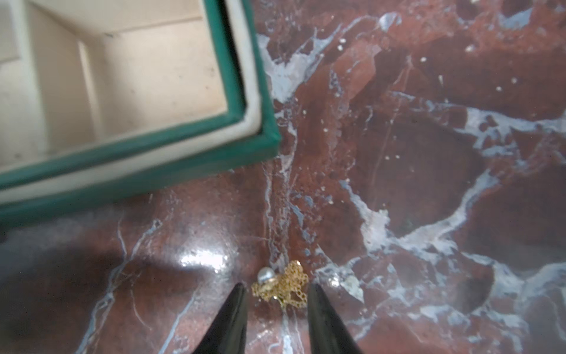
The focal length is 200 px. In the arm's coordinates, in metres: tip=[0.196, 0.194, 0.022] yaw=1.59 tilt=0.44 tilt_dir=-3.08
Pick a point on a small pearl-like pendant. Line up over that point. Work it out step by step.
Small pearl-like pendant: pixel (265, 275)
Where the gripper would land: (278, 273)
Offset right in the image ≈ -0.007 m
Offset up in the image ≈ -0.002 m
Image right, in the arm's axes = (cos(yaw), sin(yaw)) = (cos(1.59), sin(1.59)) = (-0.019, 1.000)
Image up, in the arm's axes = (-sin(yaw), cos(yaw)) = (-1.000, -0.019)
Move = offset right × image right + offset up × image up = -0.007 × (-0.019, 1.000) + (-0.002) × (-1.000, -0.019) = (0.002, -0.007) m
New position = tip + move = (0.196, 0.194) + (0.002, -0.007) = (0.198, 0.187) m
Length of the move = √(0.002² + (-0.007)²) = 0.007 m
Lined up before moving (within 0.02 m)? 0.007 < 0.02, so yes
